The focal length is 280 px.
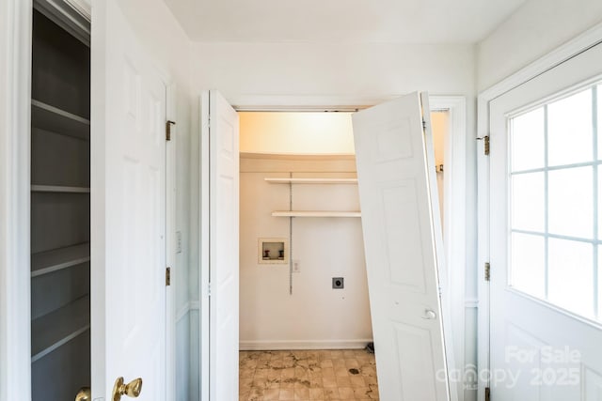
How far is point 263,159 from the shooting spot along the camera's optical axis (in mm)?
2766

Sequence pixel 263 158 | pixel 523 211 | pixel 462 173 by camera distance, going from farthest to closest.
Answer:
pixel 263 158 → pixel 462 173 → pixel 523 211

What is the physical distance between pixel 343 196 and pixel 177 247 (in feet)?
5.68

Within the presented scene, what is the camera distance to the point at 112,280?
0.73m

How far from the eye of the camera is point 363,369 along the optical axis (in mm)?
2465

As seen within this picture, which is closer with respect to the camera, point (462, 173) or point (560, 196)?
point (560, 196)

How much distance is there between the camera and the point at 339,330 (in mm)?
2809

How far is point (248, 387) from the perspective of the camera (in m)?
2.21

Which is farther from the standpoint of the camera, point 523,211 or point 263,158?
point 263,158

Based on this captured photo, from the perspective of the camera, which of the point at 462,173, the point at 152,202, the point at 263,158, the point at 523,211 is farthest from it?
the point at 263,158

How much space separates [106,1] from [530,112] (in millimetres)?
1770

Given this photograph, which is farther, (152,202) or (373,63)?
(373,63)

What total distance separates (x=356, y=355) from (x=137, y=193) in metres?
2.54

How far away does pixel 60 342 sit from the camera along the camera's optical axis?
0.99 meters

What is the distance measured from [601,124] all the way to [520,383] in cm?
127

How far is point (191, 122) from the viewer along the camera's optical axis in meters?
1.70

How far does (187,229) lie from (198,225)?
0.07m

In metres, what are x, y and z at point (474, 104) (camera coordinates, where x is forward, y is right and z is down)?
(1.72, 1.08, -0.60)

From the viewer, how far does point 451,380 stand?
1.58 metres

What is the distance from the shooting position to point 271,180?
2.66m

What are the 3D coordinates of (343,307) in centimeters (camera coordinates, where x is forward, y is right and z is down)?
(281, 44, 109)

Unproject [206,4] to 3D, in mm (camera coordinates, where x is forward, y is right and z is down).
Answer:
(1393, -477, -992)

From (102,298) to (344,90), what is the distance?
5.25 feet
